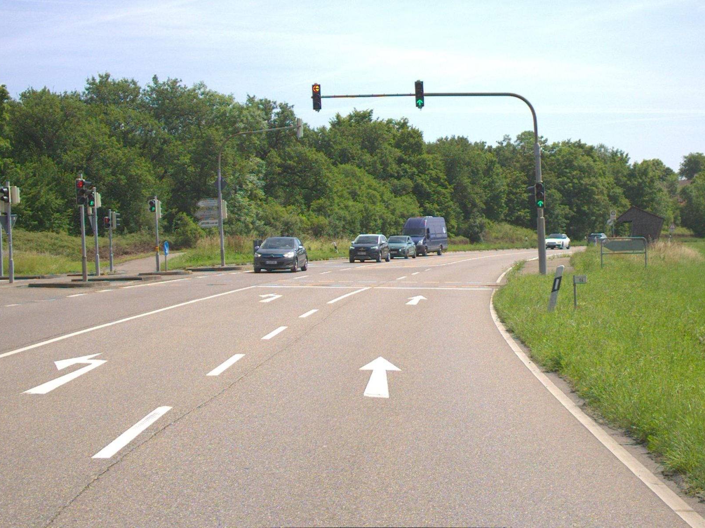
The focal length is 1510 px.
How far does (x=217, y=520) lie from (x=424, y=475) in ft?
6.67

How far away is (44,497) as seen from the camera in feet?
28.6

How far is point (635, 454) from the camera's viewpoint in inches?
430

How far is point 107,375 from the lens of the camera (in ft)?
54.0

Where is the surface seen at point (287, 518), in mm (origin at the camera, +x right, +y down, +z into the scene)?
(-357, 1379, 8232)

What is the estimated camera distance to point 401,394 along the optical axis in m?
14.8

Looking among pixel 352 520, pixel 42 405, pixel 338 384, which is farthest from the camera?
pixel 338 384

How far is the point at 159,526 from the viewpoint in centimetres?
804

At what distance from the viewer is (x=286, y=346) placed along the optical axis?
20957mm

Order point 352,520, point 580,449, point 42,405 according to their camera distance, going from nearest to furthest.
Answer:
point 352,520, point 580,449, point 42,405

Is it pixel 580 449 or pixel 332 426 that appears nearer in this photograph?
pixel 580 449

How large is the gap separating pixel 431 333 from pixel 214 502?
15600mm

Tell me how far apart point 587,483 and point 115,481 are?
2985mm

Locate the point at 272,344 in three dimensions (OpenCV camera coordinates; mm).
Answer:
(-1110, 1123, 21139)

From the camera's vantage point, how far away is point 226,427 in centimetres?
1205

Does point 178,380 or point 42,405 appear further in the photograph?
point 178,380

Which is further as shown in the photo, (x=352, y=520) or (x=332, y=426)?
(x=332, y=426)

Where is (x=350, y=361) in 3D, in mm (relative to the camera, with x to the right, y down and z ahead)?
(-23, 1198, 18601)

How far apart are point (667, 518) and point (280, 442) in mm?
3602

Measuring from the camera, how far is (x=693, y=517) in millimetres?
8387

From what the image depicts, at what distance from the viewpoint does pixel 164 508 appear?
857 centimetres

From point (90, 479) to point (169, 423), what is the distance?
286 cm

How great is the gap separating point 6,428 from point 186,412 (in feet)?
5.68
